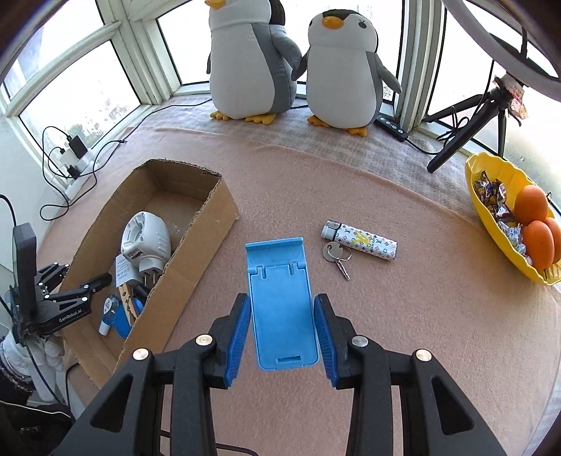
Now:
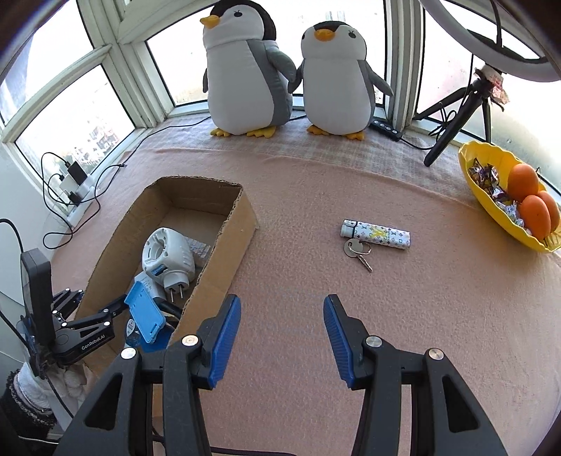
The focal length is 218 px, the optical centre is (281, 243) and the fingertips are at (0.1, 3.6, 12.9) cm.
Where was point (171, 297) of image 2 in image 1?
[145, 282]
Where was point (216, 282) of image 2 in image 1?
[186, 272]
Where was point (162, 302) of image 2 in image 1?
[138, 284]
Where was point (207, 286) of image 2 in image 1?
[174, 276]
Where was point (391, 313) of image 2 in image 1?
[362, 327]
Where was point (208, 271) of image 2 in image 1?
[176, 261]
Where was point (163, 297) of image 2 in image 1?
[139, 280]
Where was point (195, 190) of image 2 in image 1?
[181, 175]
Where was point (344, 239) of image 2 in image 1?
[324, 241]
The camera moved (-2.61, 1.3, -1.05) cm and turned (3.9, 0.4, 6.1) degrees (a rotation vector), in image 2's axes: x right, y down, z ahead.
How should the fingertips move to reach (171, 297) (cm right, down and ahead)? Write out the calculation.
Match in image 1: (145, 282)
Lens distortion: too large to triangulate
Depth by eye ≈ 20.9 cm
Right of the camera ≈ -11.9 cm
Down from the camera ≈ 5.9 cm
From the fingertips = (right, down, depth) - fingertips = (-11.9, 5.9, 20.9) - (0.1, 3.6, 12.9) = (-12.0, 2.3, 8.0) cm
Between the fingers? no
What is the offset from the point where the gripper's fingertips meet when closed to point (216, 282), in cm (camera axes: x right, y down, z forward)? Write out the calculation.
Match in image 1: (186, 272)
Lens distortion: too large to triangulate
Depth by eye ≈ 19.8 cm
Right of the camera ≈ -6.1 cm
Down from the camera ≈ 3.7 cm
From the fingertips = (right, down, depth) - fingertips = (-6.1, 3.7, 19.8) - (0.1, 3.6, 12.9) = (-6.2, 0.1, 6.9) cm
Between the fingers? no
